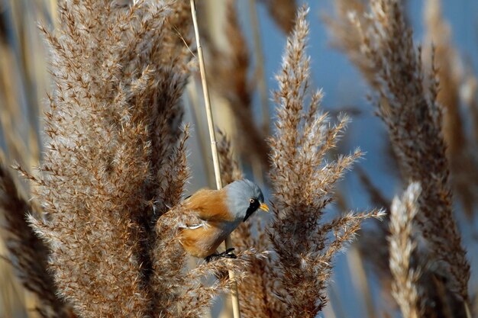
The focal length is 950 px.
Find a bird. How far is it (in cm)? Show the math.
Location: (219, 216)
Edges: (185, 249), (254, 183)
Span in pixels = √((254 − 185)² + (249 − 183)²) = 95 px
Physical span ≈ 6.4 cm
Distance = focal length × physical span / span in pixels = 950 × 6.4 / 95 = 64.0 cm
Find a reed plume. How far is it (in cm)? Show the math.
Location: (301, 197)
Edges: (294, 316), (308, 10)
Span in pixels = √((308 − 294)² + (316 − 10)²) = 306 px
Physical span ≈ 20.3 cm
Distance = focal length × physical span / span in pixels = 950 × 20.3 / 306 = 63.0 cm
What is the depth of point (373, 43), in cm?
78.6
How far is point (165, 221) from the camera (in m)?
0.593
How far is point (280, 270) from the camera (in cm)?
63.3
